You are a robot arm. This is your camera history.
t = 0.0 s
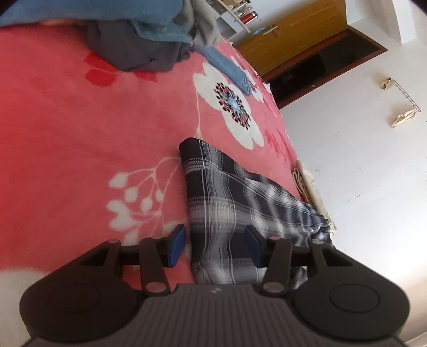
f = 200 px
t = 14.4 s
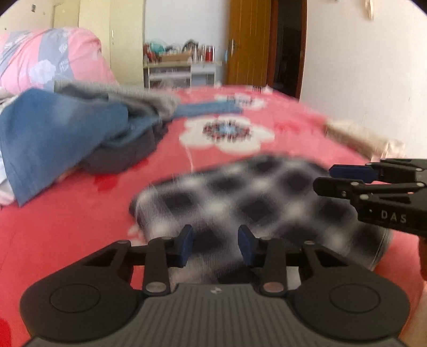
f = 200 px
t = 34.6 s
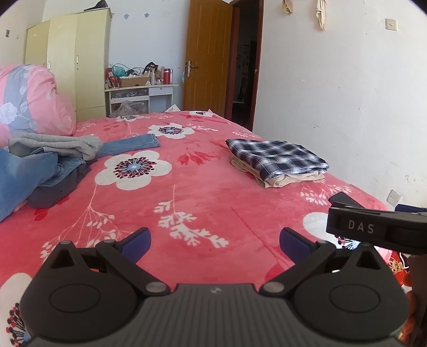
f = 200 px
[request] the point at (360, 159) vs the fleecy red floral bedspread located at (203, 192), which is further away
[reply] Comparing the fleecy red floral bedspread located at (203, 192) and the point at (360, 159), the more distant object is the point at (360, 159).
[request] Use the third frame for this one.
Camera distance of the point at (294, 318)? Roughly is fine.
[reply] The z-distance from the camera to the point at (294, 318) is 44mm.
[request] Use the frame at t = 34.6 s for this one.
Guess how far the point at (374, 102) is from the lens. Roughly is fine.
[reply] Looking through the camera, the point at (374, 102) is about 869mm away.
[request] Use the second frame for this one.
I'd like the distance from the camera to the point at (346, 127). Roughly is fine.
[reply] The point at (346, 127) sits 502mm from the camera.
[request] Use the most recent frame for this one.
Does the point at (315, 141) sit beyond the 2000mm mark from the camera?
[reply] No
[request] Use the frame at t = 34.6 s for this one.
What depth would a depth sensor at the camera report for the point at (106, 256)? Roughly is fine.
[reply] The distance between the lens and the point at (106, 256) is 74mm.
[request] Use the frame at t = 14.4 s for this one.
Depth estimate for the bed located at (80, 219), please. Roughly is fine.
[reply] The bed located at (80, 219) has a depth from the camera of 215mm.
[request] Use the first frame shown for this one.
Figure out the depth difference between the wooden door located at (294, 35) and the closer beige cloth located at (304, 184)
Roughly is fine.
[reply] Compared with the beige cloth located at (304, 184), the wooden door located at (294, 35) is farther from the lens by 1102mm.
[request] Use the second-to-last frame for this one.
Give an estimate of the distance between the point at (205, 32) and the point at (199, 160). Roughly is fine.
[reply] distance from the point at (205, 32) to the point at (199, 160) is roughly 2363mm
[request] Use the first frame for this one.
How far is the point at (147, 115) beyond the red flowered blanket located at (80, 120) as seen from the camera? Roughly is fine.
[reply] Along the optical axis, the point at (147, 115) is offset behind the red flowered blanket located at (80, 120) by 69mm.
